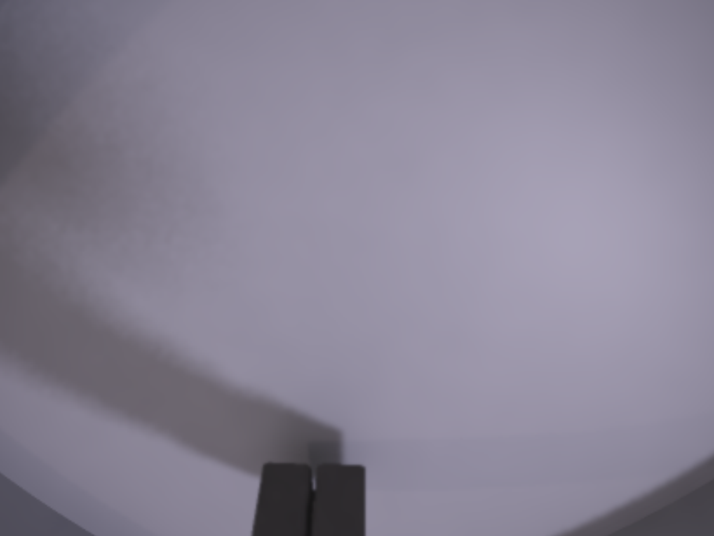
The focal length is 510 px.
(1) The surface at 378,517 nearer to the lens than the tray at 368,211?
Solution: No
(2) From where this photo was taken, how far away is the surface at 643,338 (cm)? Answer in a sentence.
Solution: The surface at 643,338 has a depth from the camera of 8.9 cm.
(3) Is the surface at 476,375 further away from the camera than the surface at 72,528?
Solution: No
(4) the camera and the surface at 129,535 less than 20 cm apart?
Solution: Yes
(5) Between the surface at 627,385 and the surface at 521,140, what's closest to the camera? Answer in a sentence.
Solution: Out of the surface at 627,385 and the surface at 521,140, closest to the camera is the surface at 521,140.
